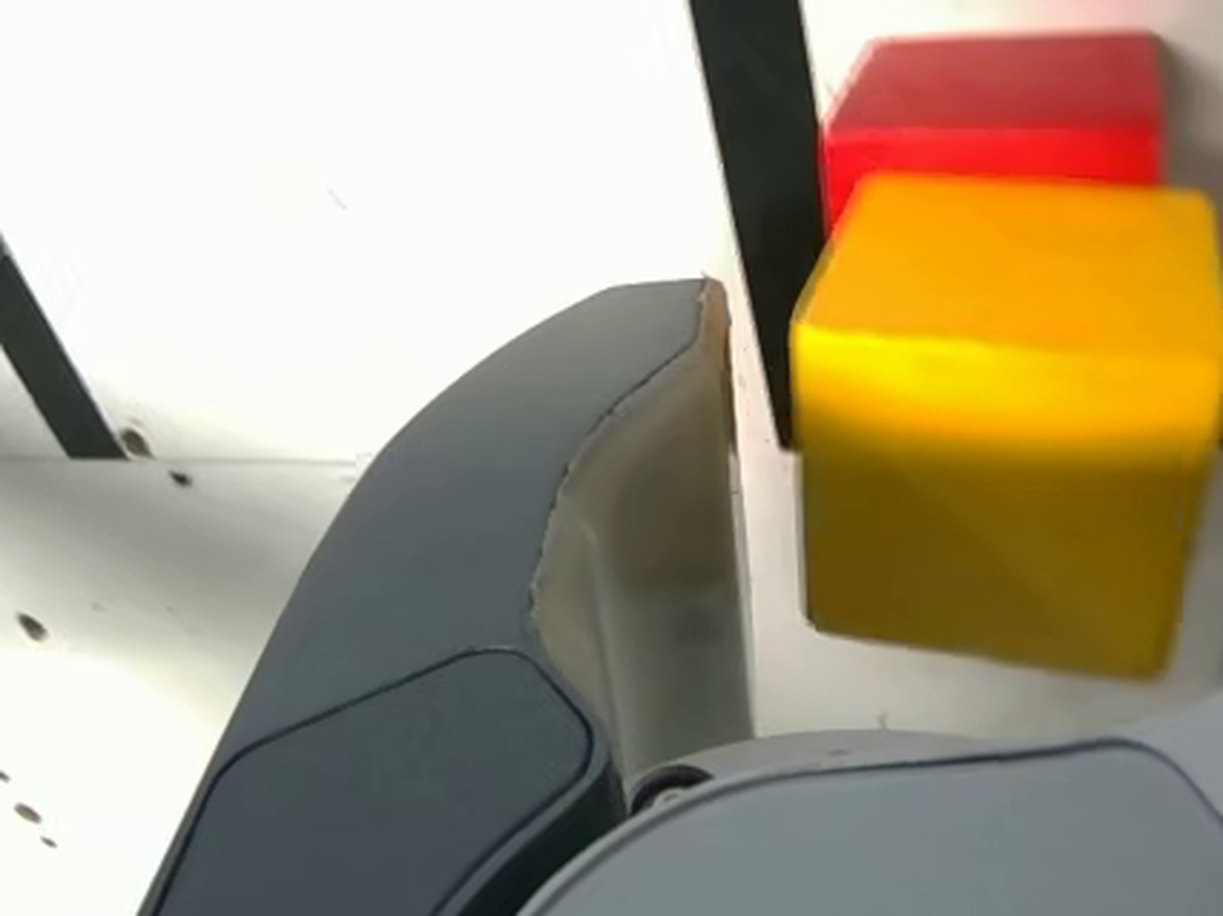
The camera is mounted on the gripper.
<question>If this photo were rotated a quarter turn clockwise, which part would the yellow cube near (1014, 348) end up in, top or bottom?
(A) bottom
(B) top</question>
<answer>A</answer>
<question>Sliding the camera sideways to centre the yellow cube near (1014, 348), which way should it move, right or left?
(A) left
(B) right</question>
<answer>B</answer>
